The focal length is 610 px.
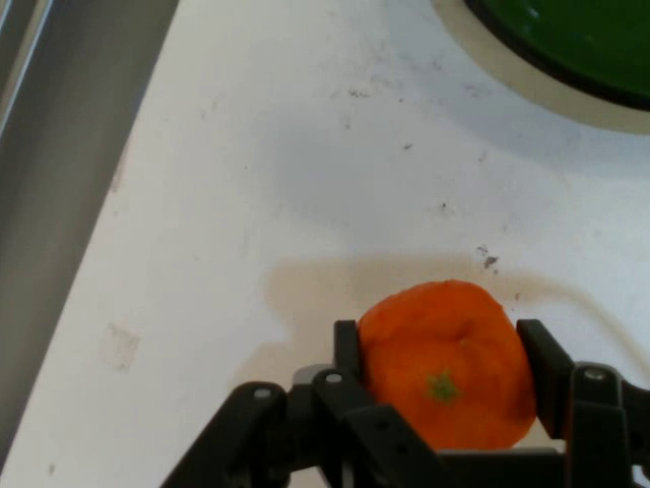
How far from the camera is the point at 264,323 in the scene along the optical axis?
11.25 inches

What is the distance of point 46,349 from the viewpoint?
32.0cm

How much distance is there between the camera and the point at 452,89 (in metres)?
0.273

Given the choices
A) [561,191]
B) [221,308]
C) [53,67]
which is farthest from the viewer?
[53,67]

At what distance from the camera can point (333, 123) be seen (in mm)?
287

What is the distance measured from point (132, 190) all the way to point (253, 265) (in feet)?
0.254

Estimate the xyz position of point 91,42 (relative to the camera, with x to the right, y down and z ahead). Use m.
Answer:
(-0.124, -0.107, 0.329)

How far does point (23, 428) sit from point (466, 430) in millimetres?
254

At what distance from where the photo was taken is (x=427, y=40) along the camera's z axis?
0.913 feet

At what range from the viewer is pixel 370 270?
0.899 feet

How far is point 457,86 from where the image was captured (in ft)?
0.894

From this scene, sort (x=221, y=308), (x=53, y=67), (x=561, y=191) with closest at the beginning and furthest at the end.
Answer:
(x=561, y=191) < (x=221, y=308) < (x=53, y=67)

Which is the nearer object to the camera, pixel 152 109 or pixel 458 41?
pixel 458 41

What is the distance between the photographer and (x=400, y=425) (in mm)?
107

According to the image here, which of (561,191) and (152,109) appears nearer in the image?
(561,191)

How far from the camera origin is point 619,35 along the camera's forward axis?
0.246 metres

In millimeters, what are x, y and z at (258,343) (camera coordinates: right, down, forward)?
(-31, 47, 286)

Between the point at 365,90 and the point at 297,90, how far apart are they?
3.3 centimetres

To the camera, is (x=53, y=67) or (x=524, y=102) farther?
(x=53, y=67)

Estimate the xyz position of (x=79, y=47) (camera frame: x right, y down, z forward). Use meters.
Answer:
(-0.131, -0.105, 0.331)

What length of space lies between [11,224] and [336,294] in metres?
0.185

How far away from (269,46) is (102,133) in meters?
0.099

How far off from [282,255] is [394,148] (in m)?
0.071
